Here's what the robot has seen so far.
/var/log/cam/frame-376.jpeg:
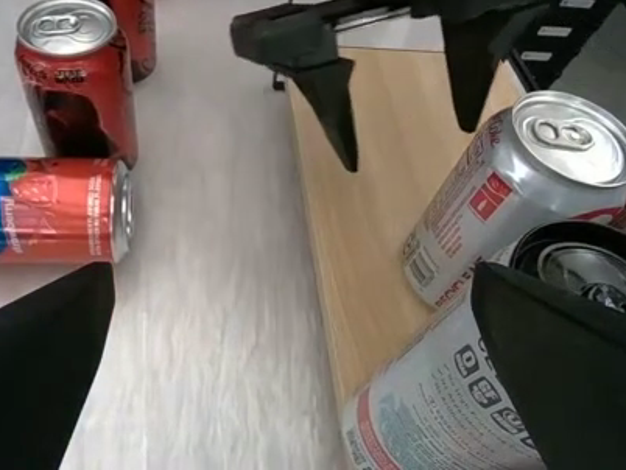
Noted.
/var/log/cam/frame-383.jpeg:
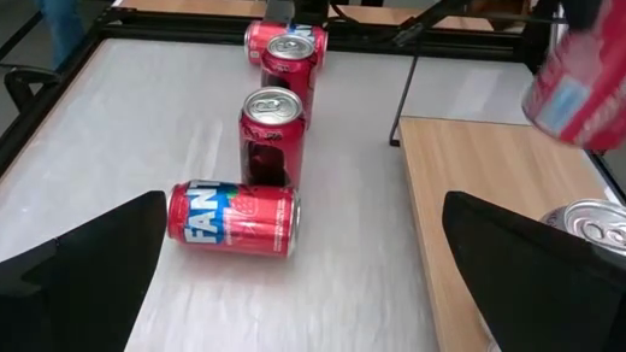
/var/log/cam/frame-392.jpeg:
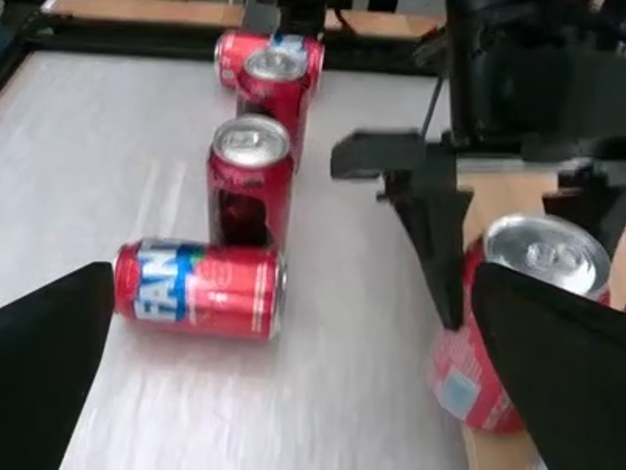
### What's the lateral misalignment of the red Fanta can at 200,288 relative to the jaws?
4.0cm left

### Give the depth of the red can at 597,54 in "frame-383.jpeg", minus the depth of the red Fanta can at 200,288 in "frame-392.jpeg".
-12.4cm

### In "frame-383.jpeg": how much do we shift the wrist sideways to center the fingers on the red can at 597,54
17.9cm right

